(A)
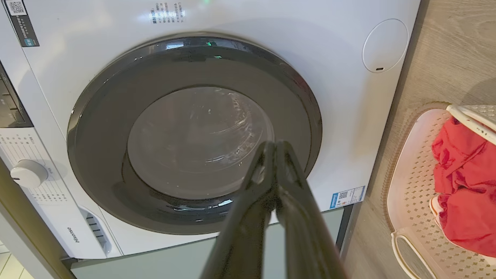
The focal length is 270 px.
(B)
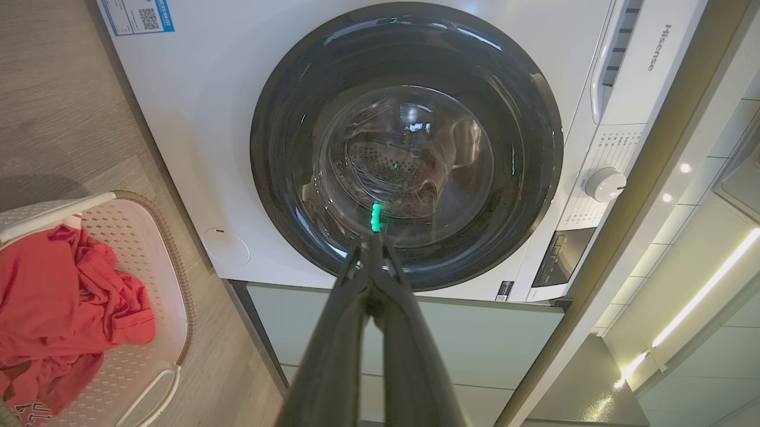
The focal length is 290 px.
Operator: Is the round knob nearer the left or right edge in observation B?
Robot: right
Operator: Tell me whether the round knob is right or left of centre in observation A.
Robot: left
